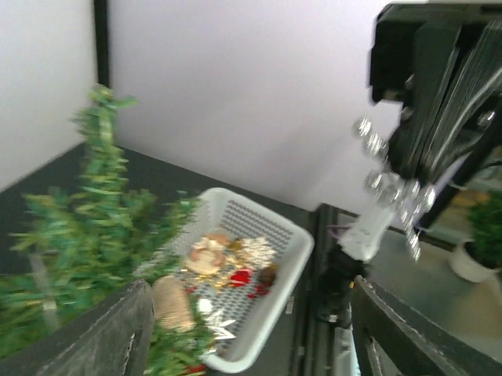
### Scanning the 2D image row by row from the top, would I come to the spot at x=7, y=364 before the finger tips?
No.

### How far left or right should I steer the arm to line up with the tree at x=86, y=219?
Approximately 8 centimetres left.

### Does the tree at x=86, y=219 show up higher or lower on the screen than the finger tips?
In the frame, the tree at x=86, y=219 appears higher than the finger tips.

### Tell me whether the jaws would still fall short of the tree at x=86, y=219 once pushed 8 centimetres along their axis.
no

